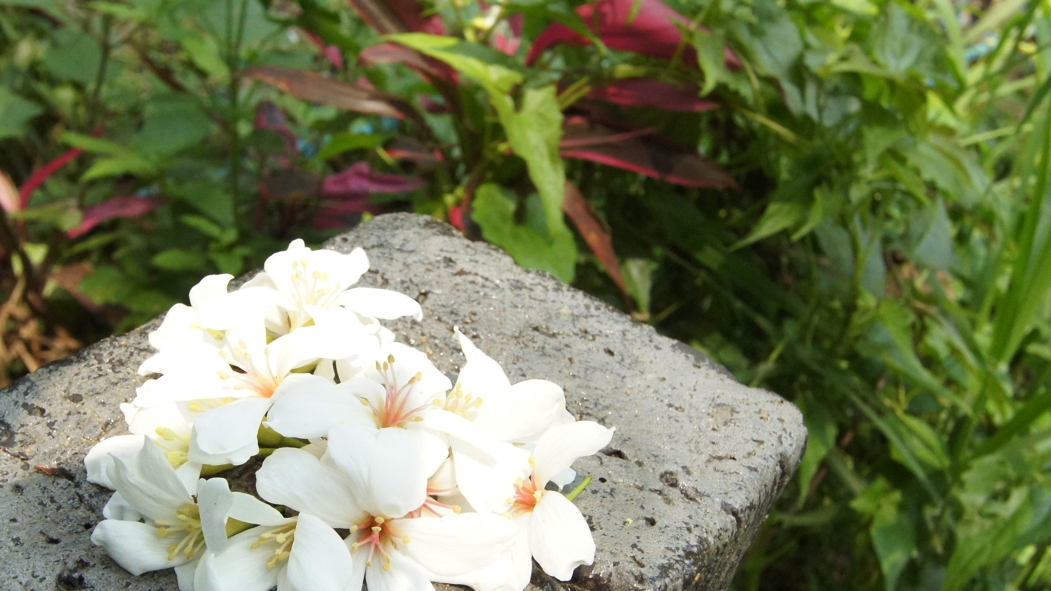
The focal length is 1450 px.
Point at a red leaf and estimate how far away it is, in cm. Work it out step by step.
Pixel: (641, 155)
Edges: (565, 135), (736, 183)
Span in pixels = √((736 - 565)² + (183 - 135)²) = 178 px
Actual span ≈ 6.7 cm
Depth = focal length · actual span / span in pixels = 1450 · 6.7 / 178 = 54.6 cm
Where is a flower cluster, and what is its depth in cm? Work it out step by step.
Pixel: (335, 457)
Edges: (123, 410), (583, 519)
Span in pixels = √((583 - 123)² + (519 - 410)²) = 473 px
Actual span ≈ 11.0 cm
Depth = focal length · actual span / span in pixels = 1450 · 11.0 / 473 = 33.7 cm
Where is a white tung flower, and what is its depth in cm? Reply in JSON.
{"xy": [378, 534], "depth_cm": 33.2}
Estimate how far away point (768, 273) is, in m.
0.611
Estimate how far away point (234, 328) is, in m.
0.357
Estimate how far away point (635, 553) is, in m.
0.360
